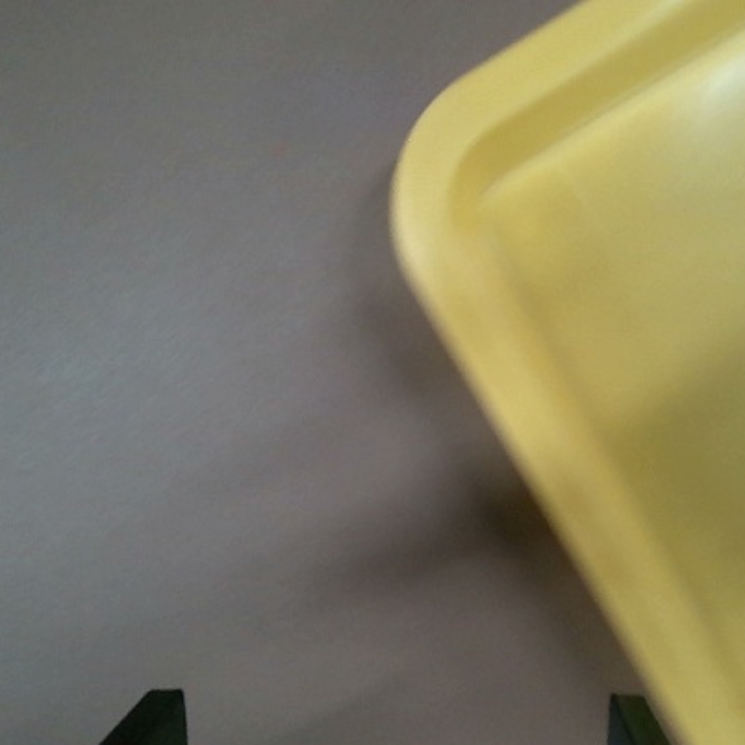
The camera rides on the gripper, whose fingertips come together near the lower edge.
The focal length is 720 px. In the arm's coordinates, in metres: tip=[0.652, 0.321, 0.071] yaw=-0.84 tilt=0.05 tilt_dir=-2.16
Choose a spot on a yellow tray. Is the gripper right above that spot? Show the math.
Yellow tray: at (719, 239)
Going straight down, the gripper lands at: (414, 590)
Gap right in the picture ≈ 0.097 m
Gap up in the picture ≈ 0.112 m
Picture right, in the arm's axes = (cos(yaw), sin(yaw)) = (cos(-0.84), sin(-0.84)) = (0.667, -0.745)
Picture up, in the arm's axes = (-sin(yaw), cos(yaw)) = (0.745, 0.667)
Move = gap right × picture right + gap up × picture up = 0.097 × (0.667, -0.745) + 0.112 × (0.745, 0.667) = (0.148, 0.002) m
Target = tip + move = (0.652, 0.321) + (0.148, 0.002) = (0.800, 0.323) m
Length of the move = √(0.148² + 0.002²) = 0.148 m
Lined up (within 0.02 m)? 0.148 ≥ 0.02, so no
